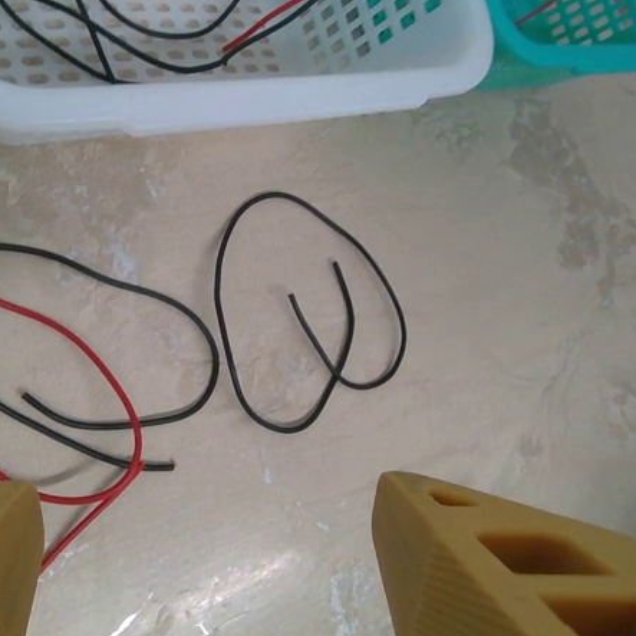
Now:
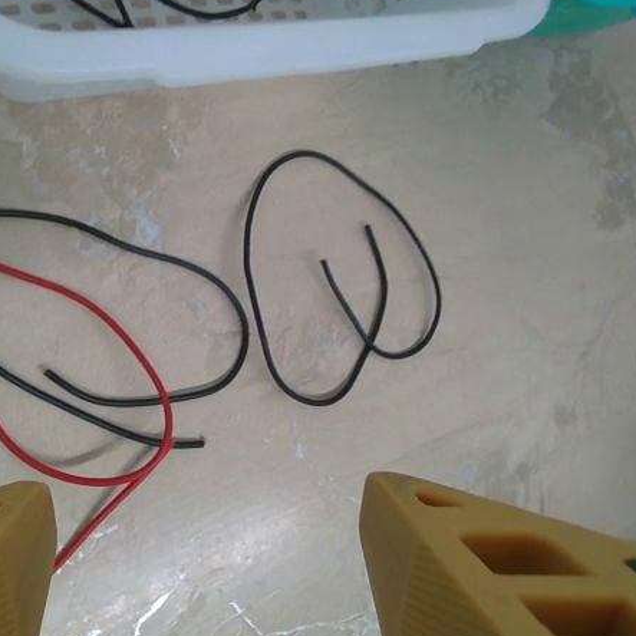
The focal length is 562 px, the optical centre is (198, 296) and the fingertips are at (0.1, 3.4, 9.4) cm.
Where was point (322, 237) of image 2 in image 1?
[291, 273]
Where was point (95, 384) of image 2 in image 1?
[70, 407]
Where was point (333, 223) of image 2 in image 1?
[302, 259]
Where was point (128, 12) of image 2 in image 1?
[110, 65]
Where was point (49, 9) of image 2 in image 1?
[37, 61]
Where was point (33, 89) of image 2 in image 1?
[17, 135]
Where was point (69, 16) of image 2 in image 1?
[56, 68]
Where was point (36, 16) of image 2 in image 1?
[25, 68]
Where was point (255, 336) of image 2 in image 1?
[225, 364]
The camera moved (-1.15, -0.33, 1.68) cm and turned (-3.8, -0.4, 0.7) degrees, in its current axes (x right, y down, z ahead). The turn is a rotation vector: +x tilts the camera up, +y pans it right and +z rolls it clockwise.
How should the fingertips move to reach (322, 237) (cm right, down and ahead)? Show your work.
Match in image 1: (291, 273)
Lens distortion: small
With the camera's turn undone = (291, 273) rotated by (3.8, 0.4, -0.7) degrees = (295, 234)
Disparity in x = 295 - 322 = -27 px
Pixels from centre = 295 - 198 = 97 px
Depth = (focal length × move right - pixels from centre × move ahead) / disparity = (562 × (-1.15) - 97 × 1.68) / (-27) = (-646.3 - 162.96) / (-27) = -809.26 / (-27) = 30.0 cm
Right of the camera = (x - centre x) × depth / focal length = (322 - 198) × 30.0 / 562 = 6.6 cm
Down from the camera = (y - centre y) × depth / focal length = (237 - 296) × 30.0 / 562 = -3.1 cm
From the fingertips = (right, down, depth) - fingertips = (6.6, -3.1, 30.0) - (0.1, 3.4, 9.4) = (6.5, -6.5, 20.6) cm
Between the fingers? no
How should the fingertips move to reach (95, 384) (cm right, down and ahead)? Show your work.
Match in image 1: (70, 407)
Lens distortion: small
With the camera's turn undone = (70, 407) rotated by (3.8, 0.4, -0.7) degrees = (77, 370)
Disparity in x = 77 - 95 = -18 px
Pixels from centre = 77 - 198 = -121 px
Depth = (focal length × move right - pixels from centre × move ahead) / disparity = (562 × (-1.15) - (-121) × 1.68) / (-18) = (-646.3 - (-203.28)) / (-18) = -443.02 / (-18) = 24.6 cm
Right of the camera = (x - centre x) × depth / focal length = (95 - 198) × 24.6 / 562 = -4.5 cm
Down from the camera = (y - centre y) × depth / focal length = (384 - 296) × 24.6 / 562 = 3.9 cm
From the fingertips = (right, down, depth) - fingertips = (-4.5, 3.9, 24.6) - (0.1, 3.4, 9.4) = (-4.6, 0.5, 15.2) cm
Between the fingers? no
